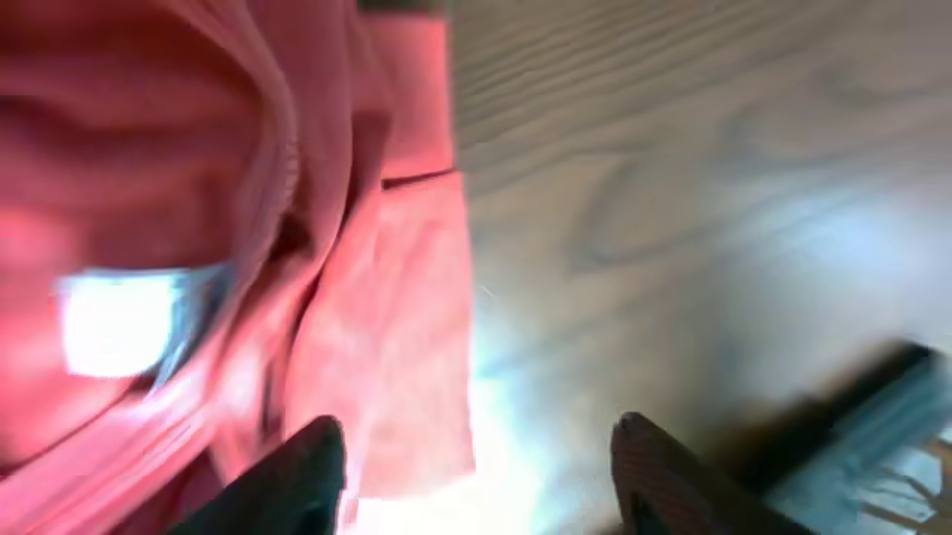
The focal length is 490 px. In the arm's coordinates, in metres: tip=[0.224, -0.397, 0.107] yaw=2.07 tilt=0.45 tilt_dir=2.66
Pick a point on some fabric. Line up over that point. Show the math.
Fabric: at (226, 125)
Spot straight below the gripper: (383, 311)
Error right in the picture ≈ -0.048 m
Error up in the picture ≈ 0.065 m
Picture right, in the arm's axes = (cos(yaw), sin(yaw)) = (cos(2.07), sin(2.07)) = (-0.479, 0.878)
Picture up, in the arm's axes = (-sin(yaw), cos(yaw)) = (-0.878, -0.479)
Move = error right × picture right + error up × picture up = -0.048 × (-0.479, 0.878) + 0.065 × (-0.878, -0.479) = (-0.034, -0.073) m
New position = tip + move = (0.224, -0.397) + (-0.034, -0.073) = (0.190, -0.470) m
Length of the move = √((-0.034)² + (-0.073)²) = 0.081 m
Lined up already (within 0.02 m)? 0.081 ≥ 0.02, so no
